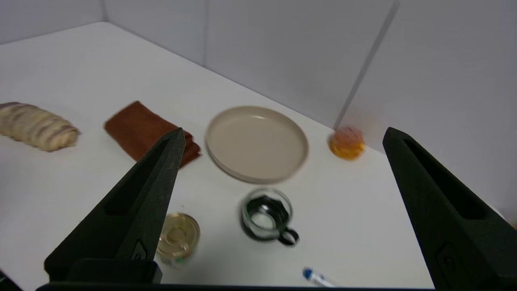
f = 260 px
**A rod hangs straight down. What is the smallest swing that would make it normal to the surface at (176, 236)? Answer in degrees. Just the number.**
1

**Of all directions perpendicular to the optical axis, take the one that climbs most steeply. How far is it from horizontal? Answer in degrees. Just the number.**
47

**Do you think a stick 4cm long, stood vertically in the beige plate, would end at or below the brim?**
no

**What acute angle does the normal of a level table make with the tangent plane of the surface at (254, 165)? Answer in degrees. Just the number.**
89

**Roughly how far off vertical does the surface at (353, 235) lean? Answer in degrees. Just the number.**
90

